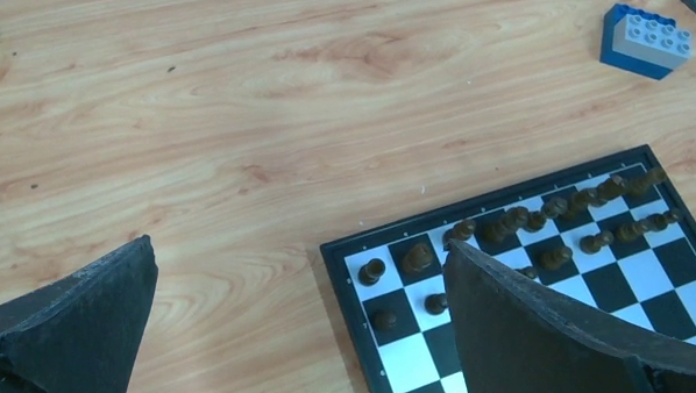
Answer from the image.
### Judge whether the point at (363, 219) lies more than 8 in away from the camera.
yes

### distance camera the point at (553, 364)
Give it in inches.
about 3.6 in

### distance camera the point at (179, 292)
Give it in inches.
about 15.1 in

